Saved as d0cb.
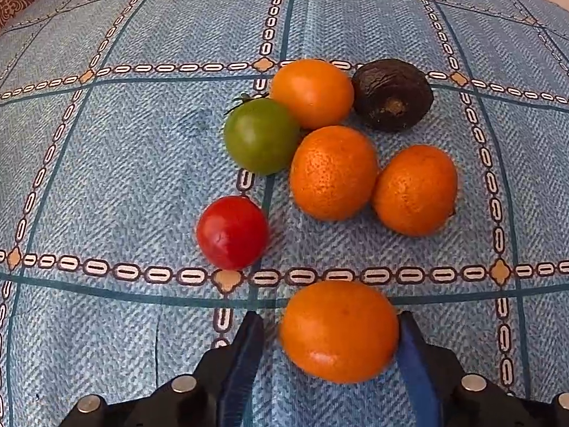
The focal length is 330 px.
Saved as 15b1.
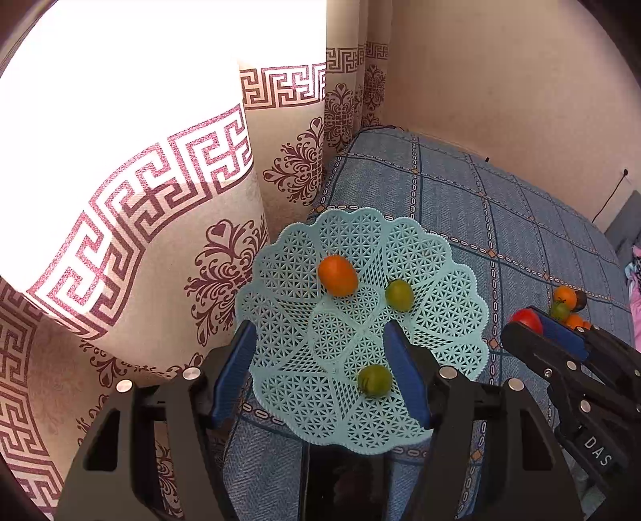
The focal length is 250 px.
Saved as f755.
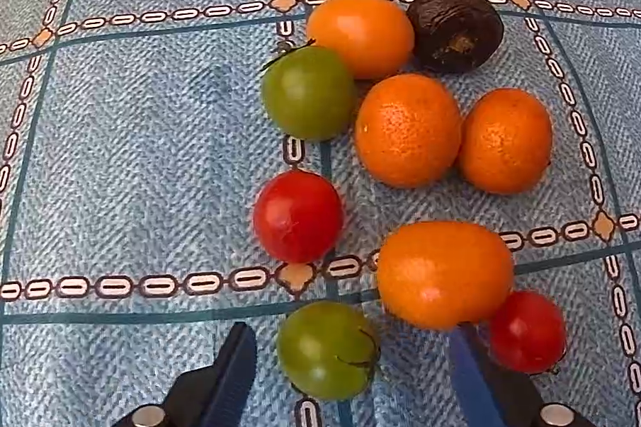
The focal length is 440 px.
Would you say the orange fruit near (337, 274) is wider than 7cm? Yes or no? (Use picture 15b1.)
No
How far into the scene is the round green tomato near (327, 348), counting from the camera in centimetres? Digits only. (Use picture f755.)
11.1
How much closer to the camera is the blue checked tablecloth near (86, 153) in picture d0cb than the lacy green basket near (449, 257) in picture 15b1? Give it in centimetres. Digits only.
7.4
